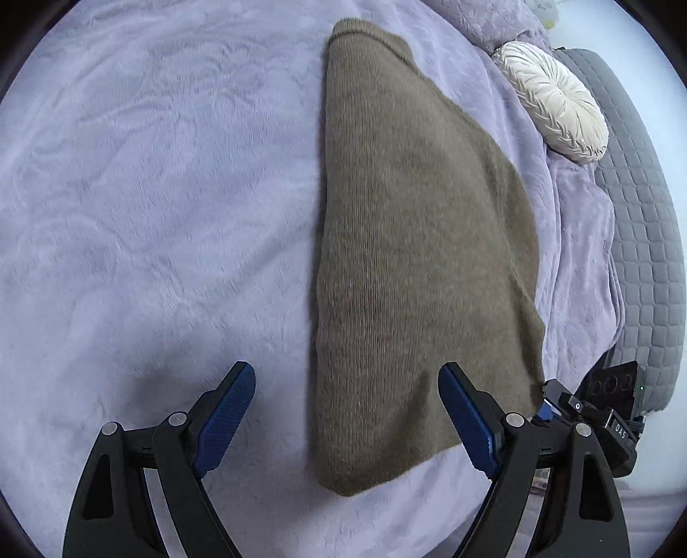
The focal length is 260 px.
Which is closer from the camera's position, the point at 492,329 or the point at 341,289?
the point at 341,289

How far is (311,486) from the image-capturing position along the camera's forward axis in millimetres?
116

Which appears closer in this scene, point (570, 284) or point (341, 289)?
point (341, 289)

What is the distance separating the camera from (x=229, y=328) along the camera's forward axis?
0.10 m

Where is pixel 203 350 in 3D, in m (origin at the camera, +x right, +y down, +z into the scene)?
(-0.059, 0.024, 0.096)

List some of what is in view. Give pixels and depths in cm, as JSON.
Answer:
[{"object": "folded brown sweater", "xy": [412, 241], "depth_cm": 12.8}, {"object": "lilac bed", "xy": [150, 193], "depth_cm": 8.2}]

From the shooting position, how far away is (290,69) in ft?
0.38

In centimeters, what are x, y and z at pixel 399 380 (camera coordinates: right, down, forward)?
(2.6, 4.3, 12.1)

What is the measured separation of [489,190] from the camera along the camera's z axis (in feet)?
0.61

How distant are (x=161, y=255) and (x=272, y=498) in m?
0.13

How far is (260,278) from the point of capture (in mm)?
110

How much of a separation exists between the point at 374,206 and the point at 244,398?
103 mm

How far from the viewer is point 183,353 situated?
9.1 centimetres

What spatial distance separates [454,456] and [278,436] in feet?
0.54

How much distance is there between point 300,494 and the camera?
0.368 feet

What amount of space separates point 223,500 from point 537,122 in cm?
71.0

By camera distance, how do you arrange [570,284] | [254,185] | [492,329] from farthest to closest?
[570,284], [492,329], [254,185]

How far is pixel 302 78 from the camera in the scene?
12.0 centimetres
